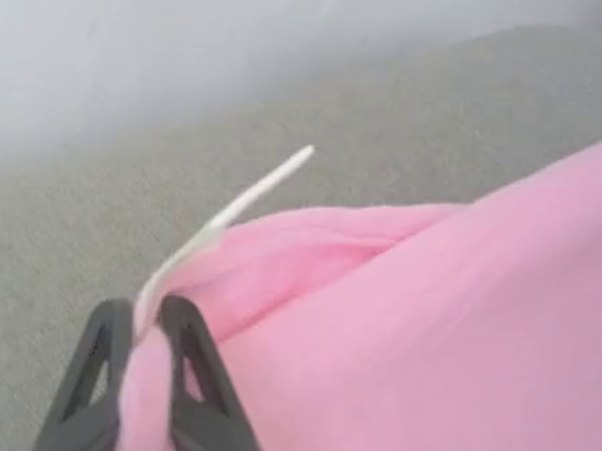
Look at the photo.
camera range to the point at (119, 40) - 43.1 cm.
front-most of the point at (130, 2), the point at (14, 179) - The point at (14, 179).
the point at (401, 11) depth from viewpoint - 65.1 cm.
more distant of the point at (162, 35) / the point at (474, 155) - The point at (162, 35).
depth to the point at (100, 54) - 42.8 cm.
